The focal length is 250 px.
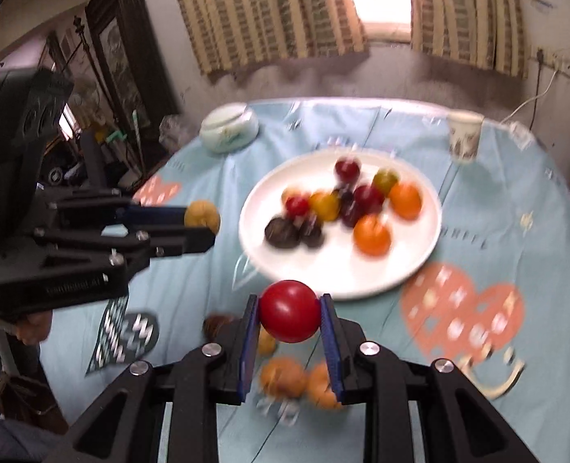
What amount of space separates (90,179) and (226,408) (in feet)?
7.62

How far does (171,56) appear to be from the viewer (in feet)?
3.92

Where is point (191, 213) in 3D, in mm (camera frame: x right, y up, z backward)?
(-60, 12, -155)

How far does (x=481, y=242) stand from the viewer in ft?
0.79

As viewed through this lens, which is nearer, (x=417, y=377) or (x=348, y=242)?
(x=417, y=377)

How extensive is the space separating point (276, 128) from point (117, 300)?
487 millimetres

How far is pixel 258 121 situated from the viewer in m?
0.61

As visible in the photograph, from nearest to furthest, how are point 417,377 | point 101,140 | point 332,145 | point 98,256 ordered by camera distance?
point 417,377
point 98,256
point 332,145
point 101,140

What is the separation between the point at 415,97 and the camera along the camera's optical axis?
33.86 inches

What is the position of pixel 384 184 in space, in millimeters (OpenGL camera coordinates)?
(130, 62, -308)

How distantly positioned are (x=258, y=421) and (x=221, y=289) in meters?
0.16

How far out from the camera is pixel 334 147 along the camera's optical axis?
0.46 m

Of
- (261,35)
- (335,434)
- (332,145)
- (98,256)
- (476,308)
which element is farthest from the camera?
(261,35)

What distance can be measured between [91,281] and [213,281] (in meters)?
0.23

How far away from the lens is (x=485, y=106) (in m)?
0.69

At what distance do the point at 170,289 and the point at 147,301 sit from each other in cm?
4.1

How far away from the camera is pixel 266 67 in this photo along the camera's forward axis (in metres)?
1.06

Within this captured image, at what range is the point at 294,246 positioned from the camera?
30.5cm

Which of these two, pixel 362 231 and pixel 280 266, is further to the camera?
pixel 280 266

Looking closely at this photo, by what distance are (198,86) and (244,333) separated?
1.63 metres

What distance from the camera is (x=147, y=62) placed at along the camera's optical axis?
1.12m

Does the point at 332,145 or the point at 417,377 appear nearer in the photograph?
the point at 417,377

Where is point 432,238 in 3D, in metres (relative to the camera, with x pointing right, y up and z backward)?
(0.158, -0.006, -0.236)
